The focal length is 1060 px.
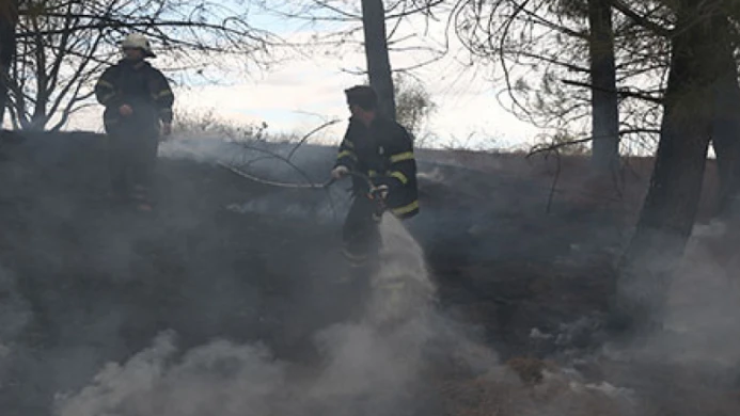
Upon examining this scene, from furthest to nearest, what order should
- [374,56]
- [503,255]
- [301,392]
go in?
[374,56]
[503,255]
[301,392]

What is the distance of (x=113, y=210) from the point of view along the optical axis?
1099 cm

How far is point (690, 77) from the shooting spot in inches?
362

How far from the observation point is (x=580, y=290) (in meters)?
11.0

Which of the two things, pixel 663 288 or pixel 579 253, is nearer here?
pixel 663 288

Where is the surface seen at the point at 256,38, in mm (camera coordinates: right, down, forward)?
(-1536, -2300, 14359)

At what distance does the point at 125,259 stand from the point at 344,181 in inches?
144

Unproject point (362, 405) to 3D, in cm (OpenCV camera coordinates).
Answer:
(-5, 149, 796)

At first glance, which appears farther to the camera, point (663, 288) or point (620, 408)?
point (663, 288)

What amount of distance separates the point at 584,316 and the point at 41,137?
6.71 m

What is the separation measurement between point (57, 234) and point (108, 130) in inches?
48.3

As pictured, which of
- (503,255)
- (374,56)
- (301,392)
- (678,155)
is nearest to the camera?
(301,392)

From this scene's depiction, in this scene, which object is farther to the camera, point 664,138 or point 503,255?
point 503,255

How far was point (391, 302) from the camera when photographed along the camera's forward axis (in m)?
9.50

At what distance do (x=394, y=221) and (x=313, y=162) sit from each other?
3.28m

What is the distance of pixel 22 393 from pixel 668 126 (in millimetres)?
5974

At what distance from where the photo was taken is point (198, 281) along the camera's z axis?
32.3 ft

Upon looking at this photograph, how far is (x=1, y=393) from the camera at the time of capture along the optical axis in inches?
292

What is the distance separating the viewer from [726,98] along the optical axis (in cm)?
913

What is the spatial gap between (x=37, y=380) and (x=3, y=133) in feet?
18.2

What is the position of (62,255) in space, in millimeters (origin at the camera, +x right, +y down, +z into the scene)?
(-2808, 433, 9740)

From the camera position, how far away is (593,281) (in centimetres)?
1132

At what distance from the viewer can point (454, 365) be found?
893cm
